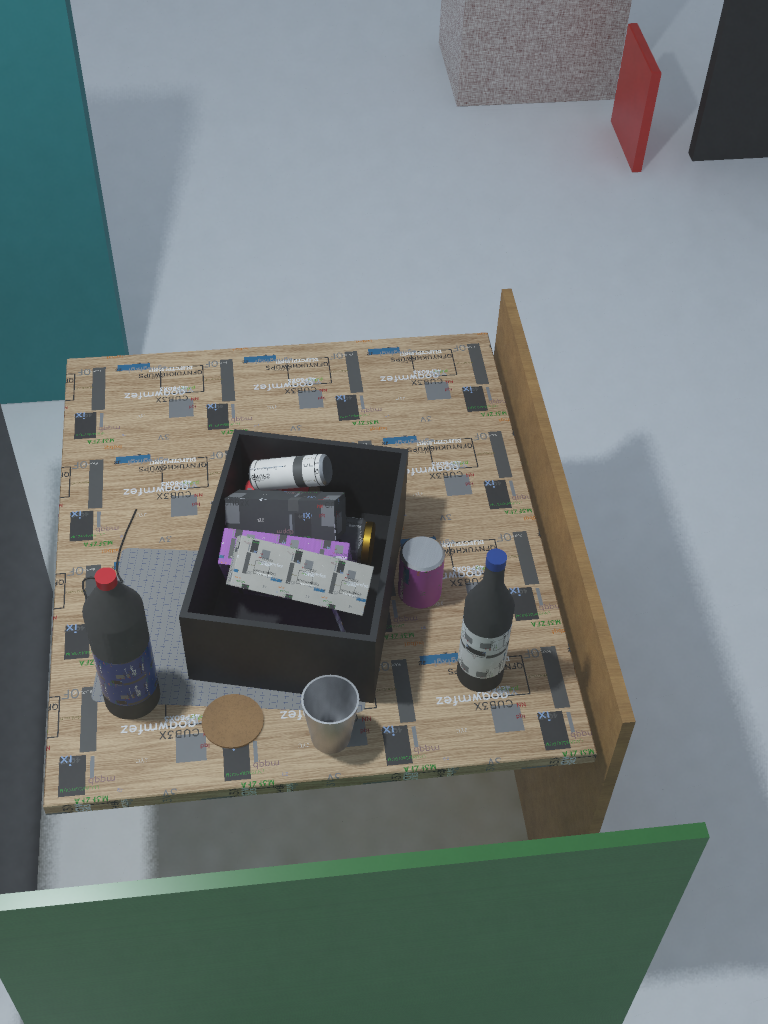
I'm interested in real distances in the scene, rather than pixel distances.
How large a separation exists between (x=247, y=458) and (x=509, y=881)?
0.95 meters

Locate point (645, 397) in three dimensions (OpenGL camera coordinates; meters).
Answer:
(0.731, 0.320, -3.623)

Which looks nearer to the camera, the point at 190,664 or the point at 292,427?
the point at 190,664

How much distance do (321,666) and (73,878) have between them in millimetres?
992

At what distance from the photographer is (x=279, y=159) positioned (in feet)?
14.18

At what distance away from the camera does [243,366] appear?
8.404 feet

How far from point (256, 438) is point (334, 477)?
154 millimetres

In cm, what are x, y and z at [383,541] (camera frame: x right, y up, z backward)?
(-0.1, -5.2, -227.5)

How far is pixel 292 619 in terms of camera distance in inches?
85.07

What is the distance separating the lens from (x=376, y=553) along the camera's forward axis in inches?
88.86

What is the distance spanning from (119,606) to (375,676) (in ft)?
1.39

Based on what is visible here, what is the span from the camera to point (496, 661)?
202.2 cm

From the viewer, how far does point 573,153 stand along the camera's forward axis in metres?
4.39

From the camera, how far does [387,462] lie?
220.8 centimetres

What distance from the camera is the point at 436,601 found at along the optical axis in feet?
7.17

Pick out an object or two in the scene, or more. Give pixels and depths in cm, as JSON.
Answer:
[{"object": "box", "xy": [299, 575], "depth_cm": 194.3}, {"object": "bottle", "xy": [486, 628], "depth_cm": 194.8}]

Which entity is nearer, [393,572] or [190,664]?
[190,664]
